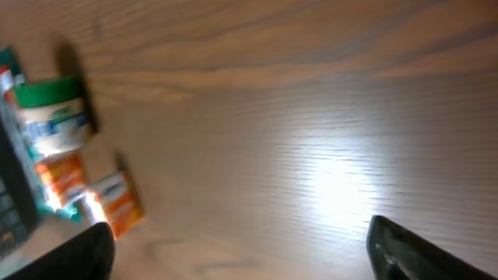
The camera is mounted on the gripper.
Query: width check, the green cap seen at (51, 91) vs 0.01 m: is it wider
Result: Yes
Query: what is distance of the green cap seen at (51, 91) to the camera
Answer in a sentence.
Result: The green cap seen at (51, 91) is at a depth of 12.2 in.
